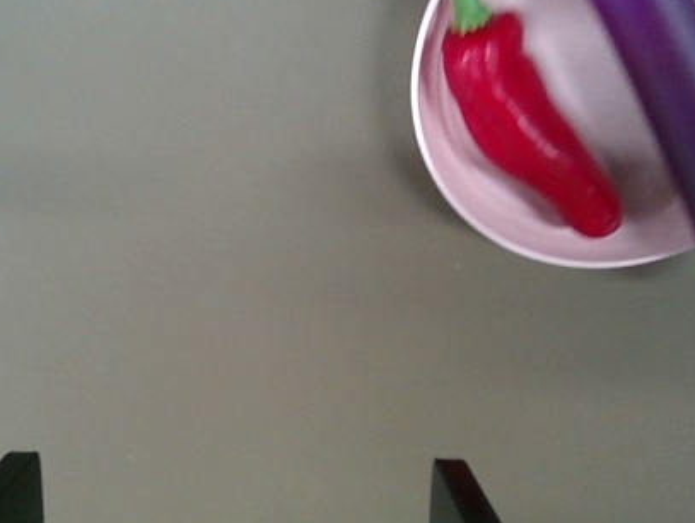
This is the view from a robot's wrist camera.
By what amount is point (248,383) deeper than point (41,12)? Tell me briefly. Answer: Looks like 11.0cm.
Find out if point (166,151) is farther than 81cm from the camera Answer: nope
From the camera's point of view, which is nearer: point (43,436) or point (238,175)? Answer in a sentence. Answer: Point (238,175) is the nearer one.
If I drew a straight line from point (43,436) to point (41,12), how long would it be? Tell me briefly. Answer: About 30.7cm apart.
